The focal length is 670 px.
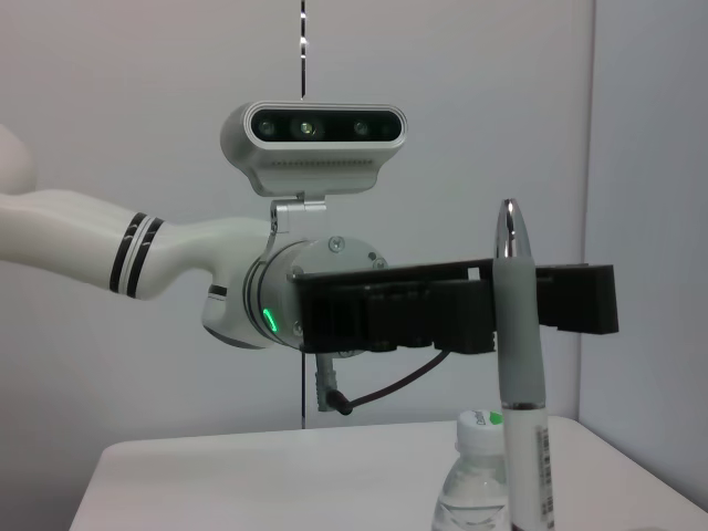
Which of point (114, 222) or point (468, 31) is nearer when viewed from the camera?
point (114, 222)

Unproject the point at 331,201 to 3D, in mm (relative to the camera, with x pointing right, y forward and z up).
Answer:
(-37, 833, 81)

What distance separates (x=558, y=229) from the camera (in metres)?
0.883

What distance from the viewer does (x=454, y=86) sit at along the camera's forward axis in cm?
83.9

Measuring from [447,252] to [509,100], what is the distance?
20.8 cm

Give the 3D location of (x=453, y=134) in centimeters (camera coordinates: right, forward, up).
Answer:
(11.6, 84.7, 16.7)

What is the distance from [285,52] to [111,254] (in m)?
0.424

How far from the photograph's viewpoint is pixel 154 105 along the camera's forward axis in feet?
2.560

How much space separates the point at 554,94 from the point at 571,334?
0.314 metres

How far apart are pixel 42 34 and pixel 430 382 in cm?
62.1

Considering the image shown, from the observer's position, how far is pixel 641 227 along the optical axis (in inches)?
30.22

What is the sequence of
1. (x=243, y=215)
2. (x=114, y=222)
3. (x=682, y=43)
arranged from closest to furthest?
(x=114, y=222) → (x=682, y=43) → (x=243, y=215)

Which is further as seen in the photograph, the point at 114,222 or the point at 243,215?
the point at 243,215

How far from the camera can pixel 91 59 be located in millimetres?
762

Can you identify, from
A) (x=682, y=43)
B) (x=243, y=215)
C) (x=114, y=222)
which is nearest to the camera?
(x=114, y=222)

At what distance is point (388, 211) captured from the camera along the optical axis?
0.845 meters

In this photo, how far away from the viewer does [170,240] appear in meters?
0.471

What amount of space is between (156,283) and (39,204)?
9.6 centimetres

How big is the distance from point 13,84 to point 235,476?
1.619ft

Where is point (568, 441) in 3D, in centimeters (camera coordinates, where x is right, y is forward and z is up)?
(25.3, 82.7, -21.5)

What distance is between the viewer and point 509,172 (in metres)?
0.865

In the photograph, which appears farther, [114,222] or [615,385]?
[615,385]

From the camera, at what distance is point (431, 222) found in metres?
0.856
